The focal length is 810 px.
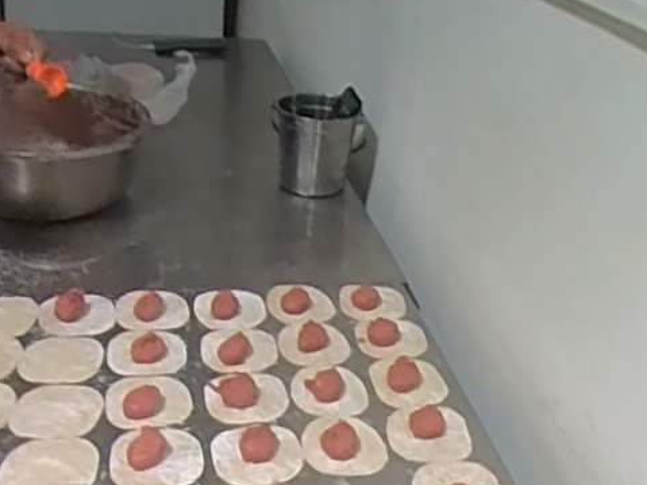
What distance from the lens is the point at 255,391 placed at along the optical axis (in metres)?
0.831

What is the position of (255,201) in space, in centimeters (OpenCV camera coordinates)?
(-10.7, -6.4, 128.6)

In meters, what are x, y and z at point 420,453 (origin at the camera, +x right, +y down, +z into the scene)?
(0.094, 0.203, 0.772)

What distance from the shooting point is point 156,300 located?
967mm

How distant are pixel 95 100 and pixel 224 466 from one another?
74.1cm

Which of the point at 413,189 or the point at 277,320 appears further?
the point at 413,189

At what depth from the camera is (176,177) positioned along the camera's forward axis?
48.18 inches

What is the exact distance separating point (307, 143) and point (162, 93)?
0.413 meters

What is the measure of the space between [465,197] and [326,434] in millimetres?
413

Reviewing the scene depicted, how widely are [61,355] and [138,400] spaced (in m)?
0.130

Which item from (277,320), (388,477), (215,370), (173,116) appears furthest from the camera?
(173,116)

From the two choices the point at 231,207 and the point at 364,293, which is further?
the point at 231,207

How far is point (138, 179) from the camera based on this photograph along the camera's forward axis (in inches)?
47.24

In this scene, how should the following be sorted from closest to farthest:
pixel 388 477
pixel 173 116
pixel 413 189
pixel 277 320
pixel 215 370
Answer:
pixel 388 477 → pixel 215 370 → pixel 277 320 → pixel 413 189 → pixel 173 116

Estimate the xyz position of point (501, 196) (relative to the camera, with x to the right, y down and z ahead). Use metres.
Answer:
(0.212, -0.054, 0.954)

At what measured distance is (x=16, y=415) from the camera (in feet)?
2.552

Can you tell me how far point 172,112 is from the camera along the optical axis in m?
1.536

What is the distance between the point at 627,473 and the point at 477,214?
1.436ft

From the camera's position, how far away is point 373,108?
47.21 inches

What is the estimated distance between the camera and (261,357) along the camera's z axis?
0.887 metres

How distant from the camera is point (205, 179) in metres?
1.294

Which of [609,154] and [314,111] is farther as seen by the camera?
[314,111]

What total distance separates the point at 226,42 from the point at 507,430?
1468 mm
